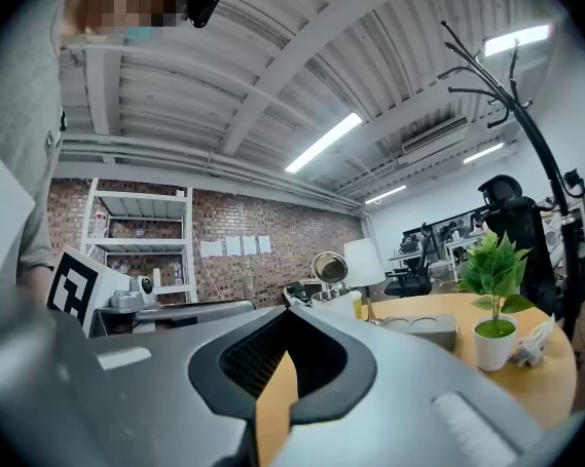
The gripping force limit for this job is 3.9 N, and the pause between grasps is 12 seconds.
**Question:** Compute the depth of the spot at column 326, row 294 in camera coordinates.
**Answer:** roughly 1.7 feet

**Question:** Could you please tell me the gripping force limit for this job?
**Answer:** 3.9 N

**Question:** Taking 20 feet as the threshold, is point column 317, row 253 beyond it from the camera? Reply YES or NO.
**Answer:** NO

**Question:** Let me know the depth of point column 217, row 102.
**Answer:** roughly 4.5 feet

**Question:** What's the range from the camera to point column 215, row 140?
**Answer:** roughly 6.3 feet

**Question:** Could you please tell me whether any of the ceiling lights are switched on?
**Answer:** Yes, the ceiling lights are on.

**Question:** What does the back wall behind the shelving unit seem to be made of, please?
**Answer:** Brick

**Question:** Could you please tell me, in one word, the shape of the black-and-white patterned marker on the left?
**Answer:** Square

